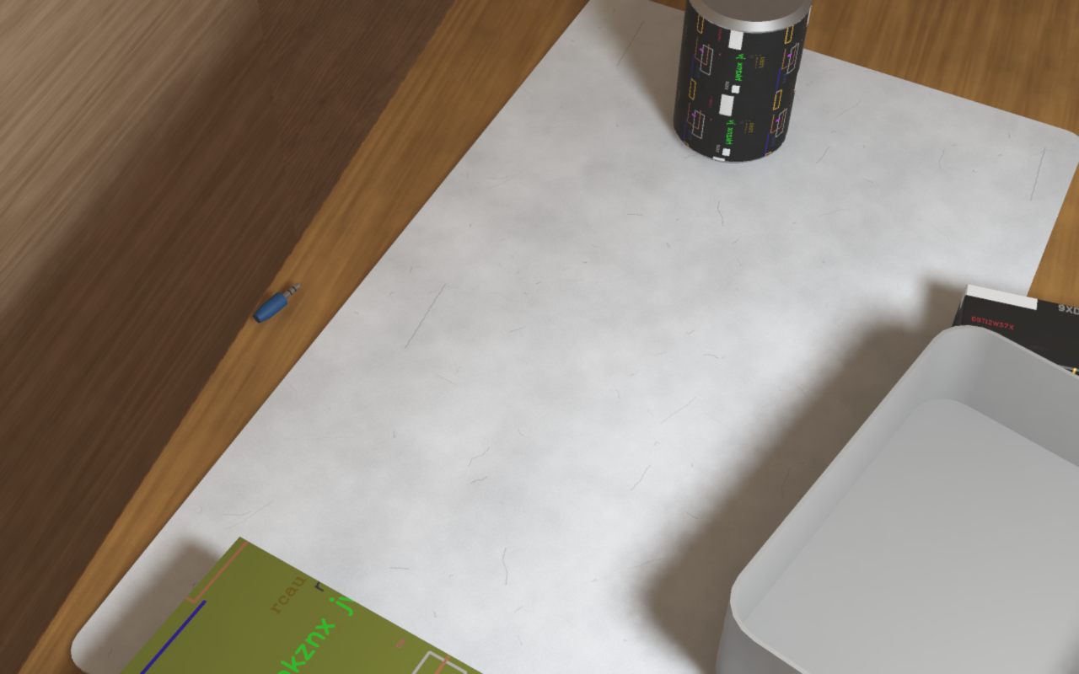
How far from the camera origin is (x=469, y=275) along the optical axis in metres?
0.85

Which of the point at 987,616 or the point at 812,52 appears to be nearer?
the point at 987,616

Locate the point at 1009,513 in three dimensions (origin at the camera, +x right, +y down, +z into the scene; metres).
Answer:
(0.242, 0.091, 0.743)

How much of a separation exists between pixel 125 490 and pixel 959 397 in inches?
34.79

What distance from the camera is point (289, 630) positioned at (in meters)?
0.66

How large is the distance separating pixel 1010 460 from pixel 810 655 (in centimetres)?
16.7

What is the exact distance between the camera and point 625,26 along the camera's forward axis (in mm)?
1009

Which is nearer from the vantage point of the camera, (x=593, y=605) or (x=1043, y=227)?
(x=593, y=605)

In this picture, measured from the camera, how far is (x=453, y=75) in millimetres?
974

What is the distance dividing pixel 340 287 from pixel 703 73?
25.3 centimetres

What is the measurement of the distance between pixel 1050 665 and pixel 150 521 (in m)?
0.45

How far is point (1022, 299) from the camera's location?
794 mm

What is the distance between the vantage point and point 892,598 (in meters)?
0.71

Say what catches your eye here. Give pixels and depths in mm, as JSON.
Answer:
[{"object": "can", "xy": [738, 76], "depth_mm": 860}]

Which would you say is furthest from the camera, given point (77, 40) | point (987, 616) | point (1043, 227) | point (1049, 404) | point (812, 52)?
point (77, 40)

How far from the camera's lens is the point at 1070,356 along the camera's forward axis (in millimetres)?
767

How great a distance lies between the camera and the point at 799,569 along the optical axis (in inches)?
28.32

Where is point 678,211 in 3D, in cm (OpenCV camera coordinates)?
(8.5, -7.7, 88.9)
